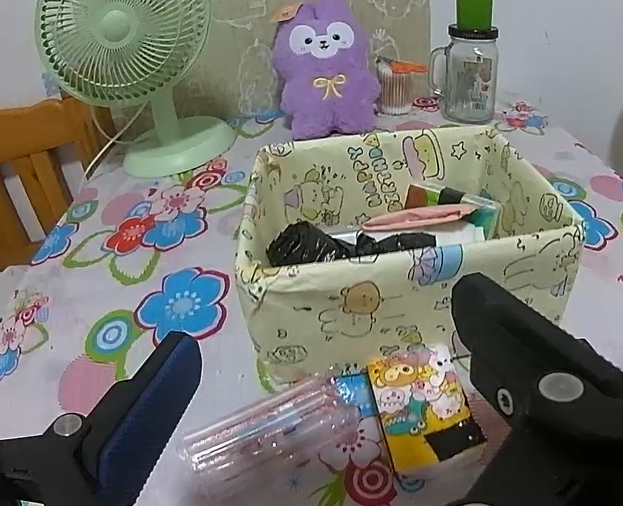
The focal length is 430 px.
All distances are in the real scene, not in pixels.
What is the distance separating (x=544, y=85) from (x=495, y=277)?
2.118 feet

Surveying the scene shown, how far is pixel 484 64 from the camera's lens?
19.80 inches

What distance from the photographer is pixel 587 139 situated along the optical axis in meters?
0.727

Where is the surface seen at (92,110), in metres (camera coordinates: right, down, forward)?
(-0.369, -0.220, 0.602)

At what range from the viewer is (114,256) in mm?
404

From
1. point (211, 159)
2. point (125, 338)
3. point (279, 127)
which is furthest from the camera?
point (279, 127)

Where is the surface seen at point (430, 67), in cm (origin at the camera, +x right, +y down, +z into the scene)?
(19.3, -31.0, 63.8)

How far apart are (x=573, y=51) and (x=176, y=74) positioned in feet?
2.257

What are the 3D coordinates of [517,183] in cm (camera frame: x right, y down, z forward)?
(14.4, -4.7, 26.9)

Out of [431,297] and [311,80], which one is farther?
[311,80]

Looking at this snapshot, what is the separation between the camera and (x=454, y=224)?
0.283 meters

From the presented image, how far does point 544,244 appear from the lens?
19.9 cm

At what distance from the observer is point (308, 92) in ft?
1.741

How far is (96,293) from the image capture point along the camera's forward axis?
1.183ft

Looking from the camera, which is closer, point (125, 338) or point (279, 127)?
point (125, 338)

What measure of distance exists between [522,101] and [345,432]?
62.6 centimetres

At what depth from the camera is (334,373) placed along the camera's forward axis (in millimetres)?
254

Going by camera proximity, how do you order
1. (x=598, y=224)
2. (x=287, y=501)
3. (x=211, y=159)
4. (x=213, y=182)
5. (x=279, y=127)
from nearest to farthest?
(x=287, y=501)
(x=598, y=224)
(x=213, y=182)
(x=211, y=159)
(x=279, y=127)

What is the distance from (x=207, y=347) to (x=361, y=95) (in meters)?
0.395

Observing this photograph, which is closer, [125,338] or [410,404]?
[410,404]

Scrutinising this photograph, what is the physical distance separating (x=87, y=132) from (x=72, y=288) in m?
0.375

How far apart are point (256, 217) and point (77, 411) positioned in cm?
19.6

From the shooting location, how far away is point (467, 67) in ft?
1.676
